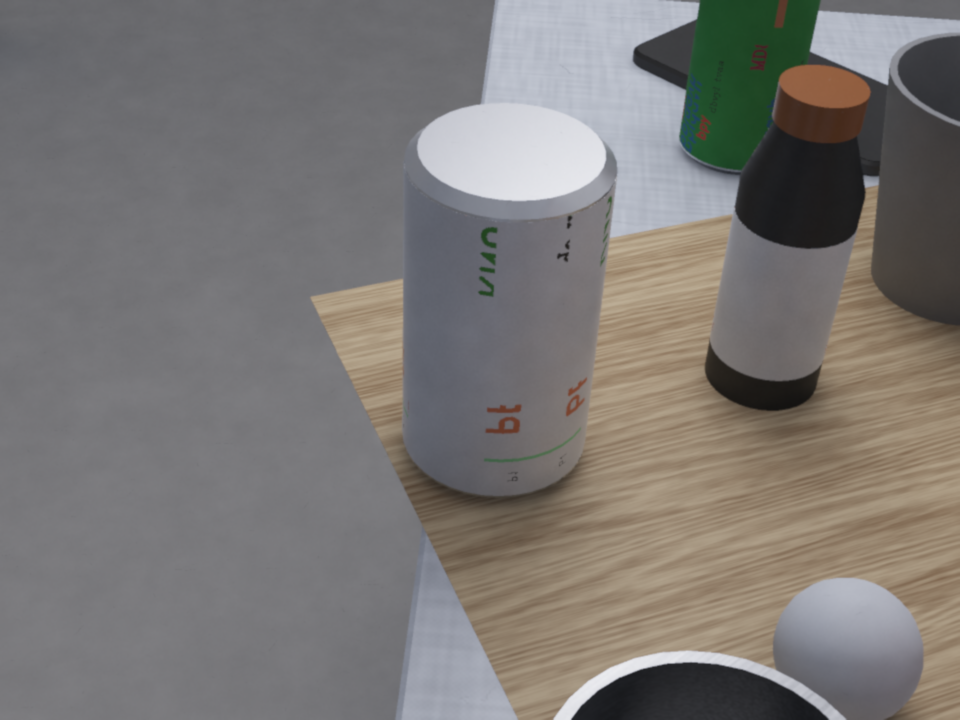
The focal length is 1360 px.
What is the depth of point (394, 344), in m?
0.537
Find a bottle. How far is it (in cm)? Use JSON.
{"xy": [790, 242], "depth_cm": 46.7}
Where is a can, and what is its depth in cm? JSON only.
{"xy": [502, 294], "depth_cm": 41.3}
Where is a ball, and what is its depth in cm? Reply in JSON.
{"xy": [851, 647], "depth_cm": 38.0}
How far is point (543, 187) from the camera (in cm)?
40.2
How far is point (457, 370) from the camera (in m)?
0.436
